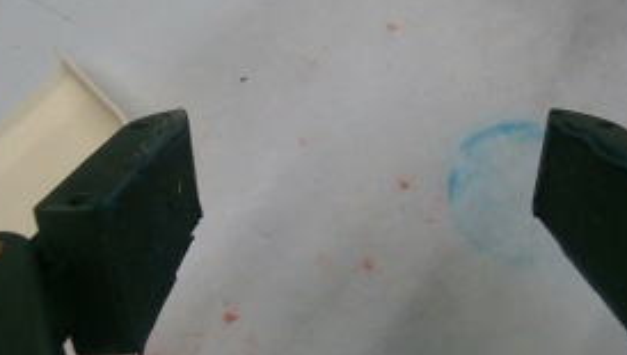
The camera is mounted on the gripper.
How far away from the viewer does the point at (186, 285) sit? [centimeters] 16.3 cm
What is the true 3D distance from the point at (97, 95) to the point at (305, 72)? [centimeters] 8.4 cm
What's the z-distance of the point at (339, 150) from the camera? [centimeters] 17.3 cm
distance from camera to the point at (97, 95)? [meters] 0.202 m
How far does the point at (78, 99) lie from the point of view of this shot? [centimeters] 21.9 cm
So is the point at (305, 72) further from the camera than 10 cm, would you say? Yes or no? yes
